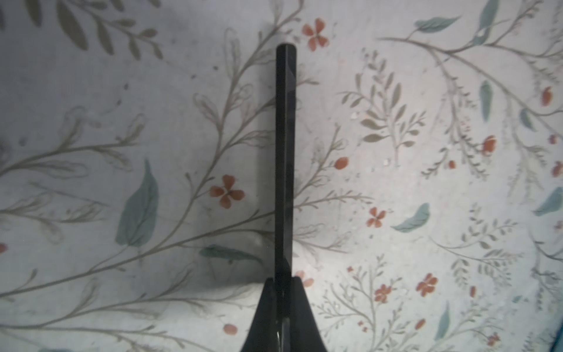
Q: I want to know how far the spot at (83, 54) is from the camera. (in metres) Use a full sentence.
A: From where the picture was taken, the spot at (83, 54) is about 0.069 metres away.
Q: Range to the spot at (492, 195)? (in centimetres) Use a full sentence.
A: The spot at (492, 195) is at a depth of 13.5 centimetres.
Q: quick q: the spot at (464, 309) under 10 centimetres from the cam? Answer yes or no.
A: no
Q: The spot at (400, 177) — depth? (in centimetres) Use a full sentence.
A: Relative to the camera, the spot at (400, 177) sits at a depth of 11.3 centimetres.
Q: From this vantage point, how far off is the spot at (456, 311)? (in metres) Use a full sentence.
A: The distance from the camera to the spot at (456, 311) is 0.148 metres.
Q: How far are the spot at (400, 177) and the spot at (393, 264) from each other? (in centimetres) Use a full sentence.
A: Measured in 3D, the distance from the spot at (400, 177) to the spot at (393, 264) is 5.2 centimetres.
